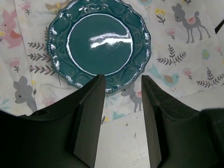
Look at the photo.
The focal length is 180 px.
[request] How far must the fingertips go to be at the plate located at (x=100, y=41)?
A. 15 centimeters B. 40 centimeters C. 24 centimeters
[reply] C. 24 centimeters
